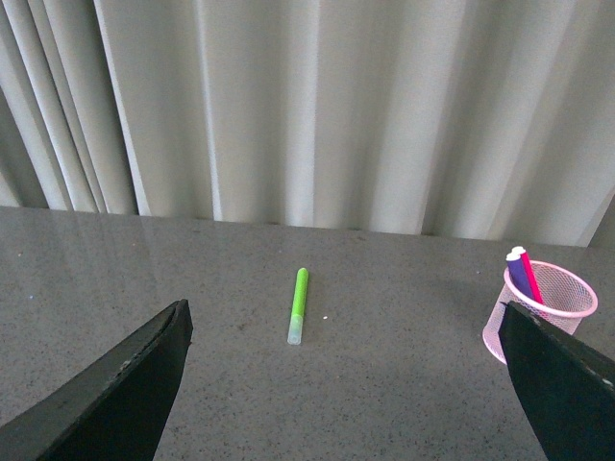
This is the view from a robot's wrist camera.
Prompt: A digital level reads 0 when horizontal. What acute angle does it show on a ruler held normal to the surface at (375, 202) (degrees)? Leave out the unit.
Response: 4

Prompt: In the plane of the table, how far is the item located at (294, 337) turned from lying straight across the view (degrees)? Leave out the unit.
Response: 86

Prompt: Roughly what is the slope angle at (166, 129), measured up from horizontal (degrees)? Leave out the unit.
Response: 85

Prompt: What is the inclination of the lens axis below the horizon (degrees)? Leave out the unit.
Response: 29

